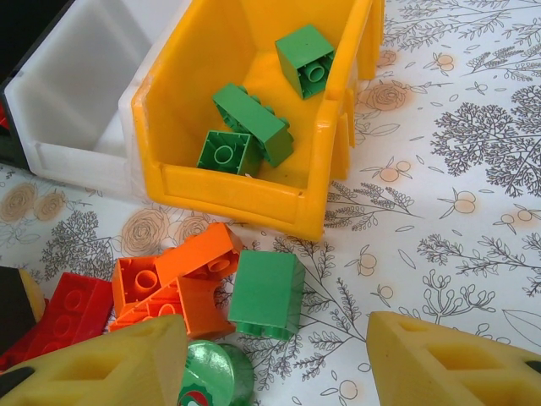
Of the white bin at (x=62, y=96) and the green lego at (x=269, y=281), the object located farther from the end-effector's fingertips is the white bin.
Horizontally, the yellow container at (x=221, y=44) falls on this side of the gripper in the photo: left
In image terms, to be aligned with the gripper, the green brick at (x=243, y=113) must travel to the right.
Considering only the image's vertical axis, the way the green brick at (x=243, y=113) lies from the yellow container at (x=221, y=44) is down.
